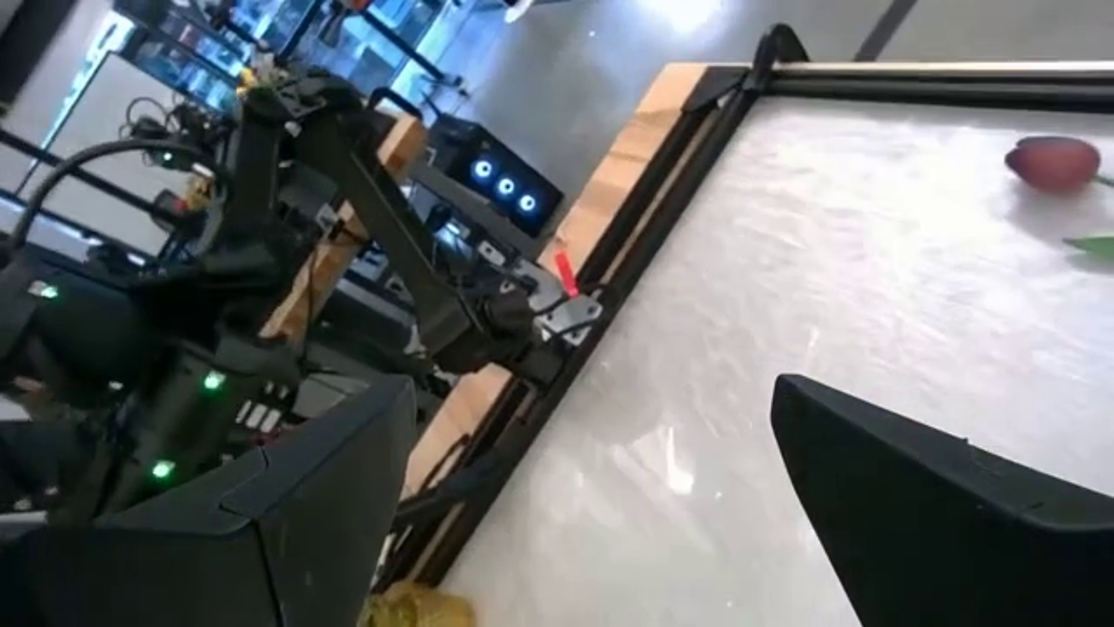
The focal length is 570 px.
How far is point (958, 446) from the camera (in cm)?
7.6
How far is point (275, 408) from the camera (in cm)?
168.7
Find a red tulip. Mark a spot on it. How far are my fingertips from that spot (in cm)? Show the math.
Where the fingertips would meet: at (608, 405), depth ≈ 10.9 cm
Red tulip: at (1053, 162), depth ≈ 35.3 cm
Ahead = object depth − fingertip depth = 35.3 − 10.9 = 24.4 cm
Right of the fingertips ≈ 30.5 cm
Down from the fingertips ≈ -11.0 cm
Distance = √(ahead² + right² + down²) = √(24.4² + 30.5² + (-11.0)²) = 40.6 cm
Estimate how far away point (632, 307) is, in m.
0.60
